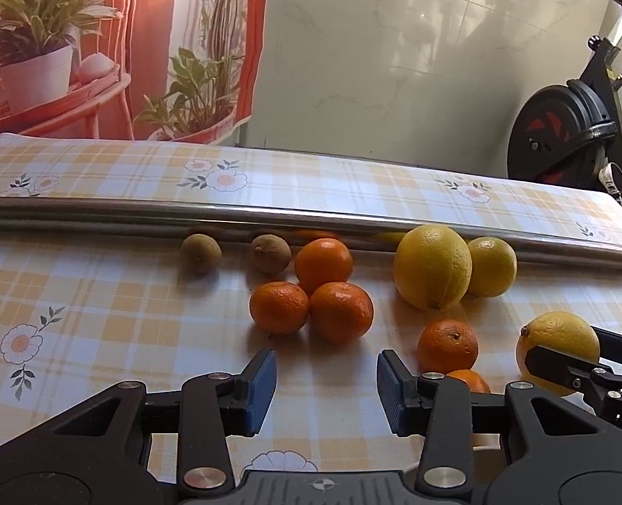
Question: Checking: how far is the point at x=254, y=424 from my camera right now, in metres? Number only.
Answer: 0.101

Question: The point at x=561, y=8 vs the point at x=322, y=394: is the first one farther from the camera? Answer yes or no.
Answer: Yes.

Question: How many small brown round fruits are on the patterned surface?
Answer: Two brown fruits

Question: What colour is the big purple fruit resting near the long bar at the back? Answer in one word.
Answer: Yellow

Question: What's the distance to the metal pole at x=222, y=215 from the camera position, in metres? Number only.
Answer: 0.285

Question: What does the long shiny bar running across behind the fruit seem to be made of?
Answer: It seems to be made of metal.

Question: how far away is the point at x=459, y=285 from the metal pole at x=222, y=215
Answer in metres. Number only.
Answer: 0.169

